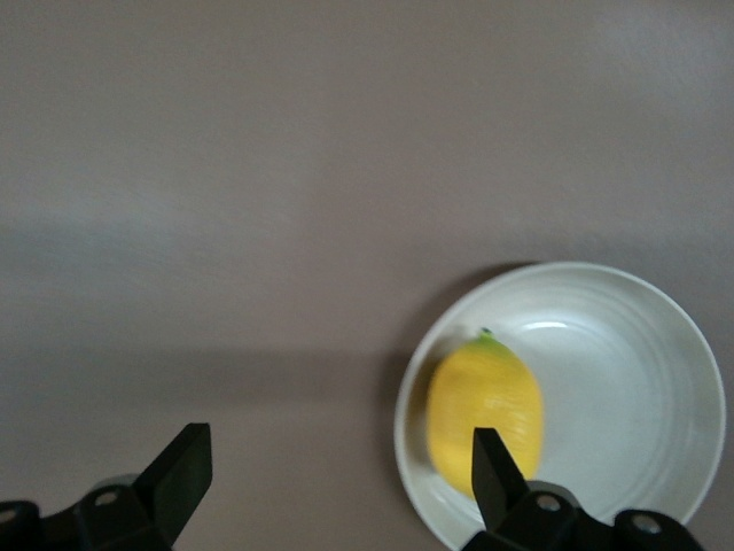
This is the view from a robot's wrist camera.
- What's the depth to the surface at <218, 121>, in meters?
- about 0.264 meters
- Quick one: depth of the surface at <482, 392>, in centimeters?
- about 22.5 centimeters
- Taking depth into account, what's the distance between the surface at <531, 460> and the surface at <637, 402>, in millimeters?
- about 98 millimeters
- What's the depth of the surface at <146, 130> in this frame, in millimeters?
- about 263 millimeters
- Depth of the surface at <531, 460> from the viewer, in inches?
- about 8.9 inches
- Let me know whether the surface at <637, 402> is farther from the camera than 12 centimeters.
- yes
